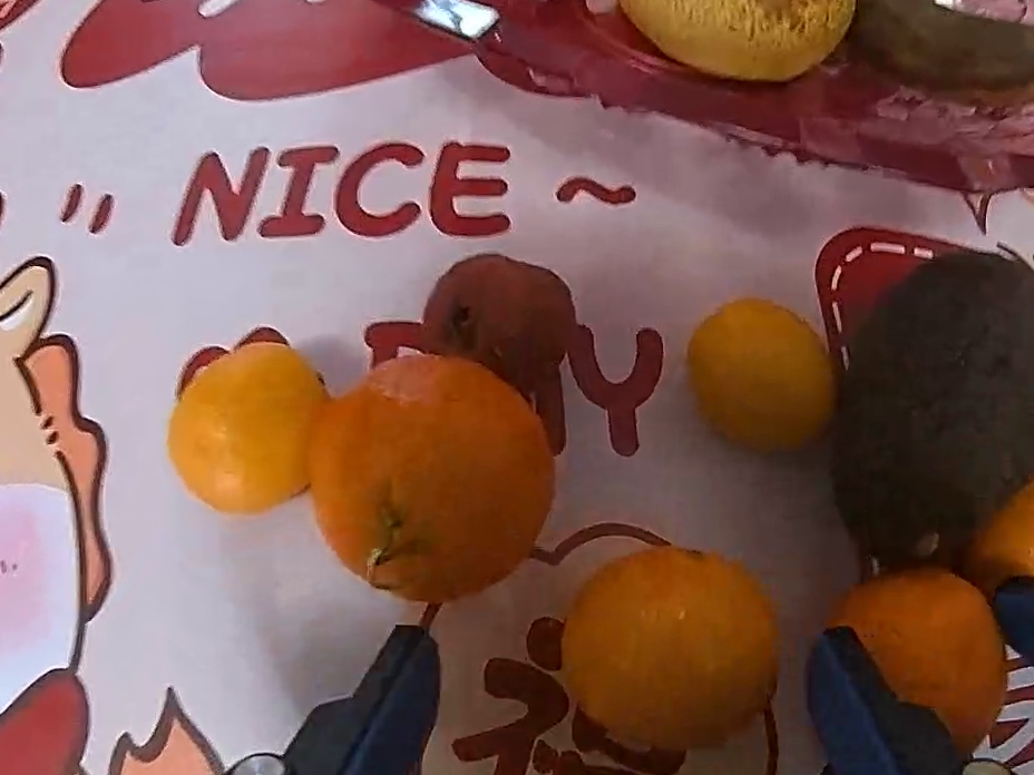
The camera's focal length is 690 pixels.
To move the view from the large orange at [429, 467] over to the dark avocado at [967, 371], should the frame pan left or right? Right.
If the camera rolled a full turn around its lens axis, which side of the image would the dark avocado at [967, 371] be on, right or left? Right.
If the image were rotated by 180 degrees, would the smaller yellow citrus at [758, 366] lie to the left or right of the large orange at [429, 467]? Left.
